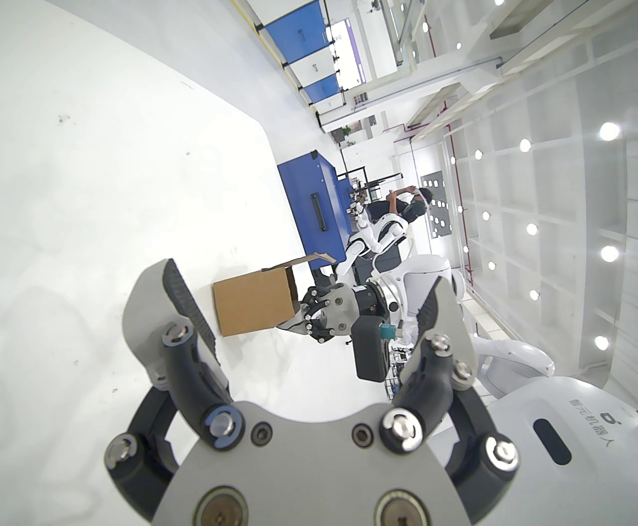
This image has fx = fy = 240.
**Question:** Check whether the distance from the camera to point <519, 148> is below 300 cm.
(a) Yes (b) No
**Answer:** (b) No

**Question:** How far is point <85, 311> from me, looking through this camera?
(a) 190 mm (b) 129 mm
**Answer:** (a) 190 mm

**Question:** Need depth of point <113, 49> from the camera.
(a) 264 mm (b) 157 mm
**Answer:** (a) 264 mm

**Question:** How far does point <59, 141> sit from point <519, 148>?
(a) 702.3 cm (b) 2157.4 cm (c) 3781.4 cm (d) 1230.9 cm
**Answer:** (a) 702.3 cm

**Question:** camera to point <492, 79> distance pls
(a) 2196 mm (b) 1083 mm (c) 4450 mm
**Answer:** (c) 4450 mm

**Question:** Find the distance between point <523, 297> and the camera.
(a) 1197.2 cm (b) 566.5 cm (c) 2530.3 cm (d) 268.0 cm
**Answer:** (b) 566.5 cm

